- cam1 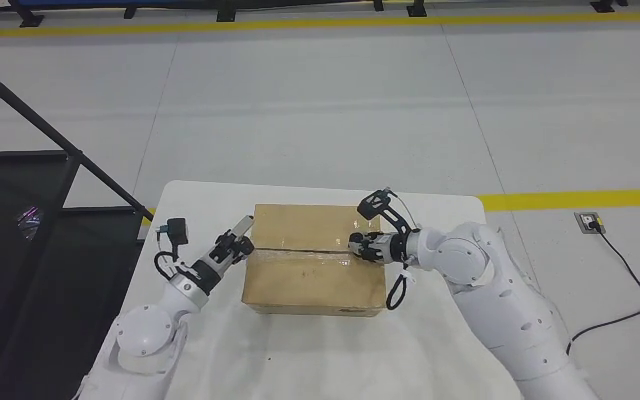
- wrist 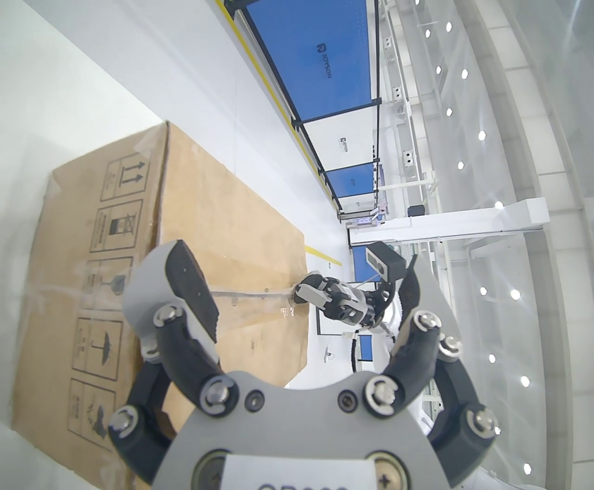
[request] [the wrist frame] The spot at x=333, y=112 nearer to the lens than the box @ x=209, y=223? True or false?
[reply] false
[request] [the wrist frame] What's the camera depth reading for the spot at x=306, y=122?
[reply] about 261 centimetres
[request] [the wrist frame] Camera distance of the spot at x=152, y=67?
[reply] about 93 centimetres
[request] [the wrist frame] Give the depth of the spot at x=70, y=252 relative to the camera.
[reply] about 15 centimetres
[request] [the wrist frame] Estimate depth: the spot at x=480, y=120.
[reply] about 444 centimetres
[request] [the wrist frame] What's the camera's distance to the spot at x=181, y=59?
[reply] about 109 centimetres
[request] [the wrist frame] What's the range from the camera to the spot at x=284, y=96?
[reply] about 234 centimetres
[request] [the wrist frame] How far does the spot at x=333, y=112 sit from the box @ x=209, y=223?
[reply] about 278 centimetres
